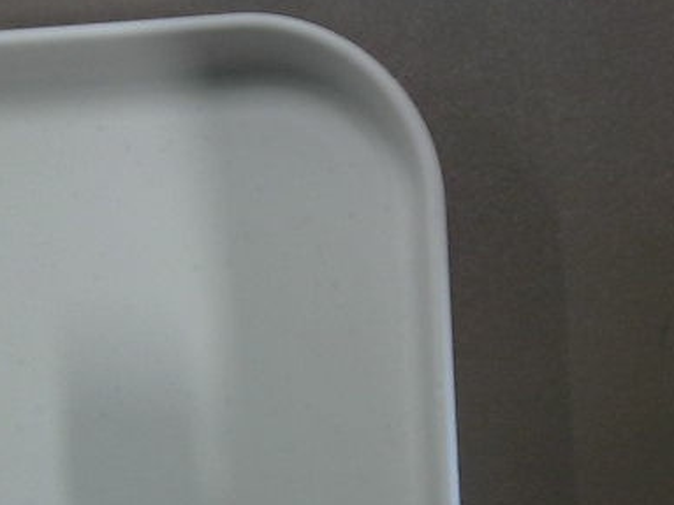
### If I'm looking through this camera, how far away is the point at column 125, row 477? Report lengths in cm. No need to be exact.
Close to 16 centimetres.

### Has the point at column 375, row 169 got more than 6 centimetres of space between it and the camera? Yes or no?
yes

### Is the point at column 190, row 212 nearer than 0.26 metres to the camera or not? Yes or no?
yes

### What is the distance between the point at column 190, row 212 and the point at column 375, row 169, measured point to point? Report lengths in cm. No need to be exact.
Around 4 centimetres, point to point.

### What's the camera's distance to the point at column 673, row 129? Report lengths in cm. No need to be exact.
15 centimetres.

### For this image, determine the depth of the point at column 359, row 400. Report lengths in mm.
Roughly 156 millimetres from the viewpoint.

